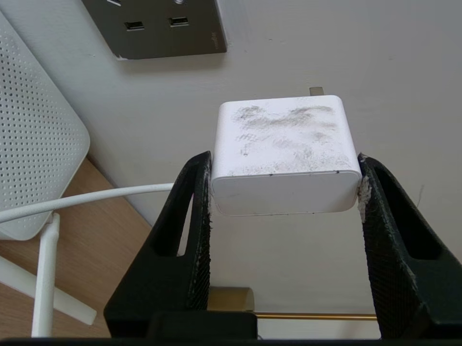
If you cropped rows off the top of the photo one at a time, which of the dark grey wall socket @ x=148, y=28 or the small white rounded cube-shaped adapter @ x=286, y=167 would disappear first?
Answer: the dark grey wall socket
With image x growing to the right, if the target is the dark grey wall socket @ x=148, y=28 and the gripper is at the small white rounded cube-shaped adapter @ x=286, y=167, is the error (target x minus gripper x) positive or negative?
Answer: negative
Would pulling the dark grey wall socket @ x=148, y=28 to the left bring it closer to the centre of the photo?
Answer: no
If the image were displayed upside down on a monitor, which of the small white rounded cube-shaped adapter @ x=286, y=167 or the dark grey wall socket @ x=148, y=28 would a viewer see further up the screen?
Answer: the small white rounded cube-shaped adapter
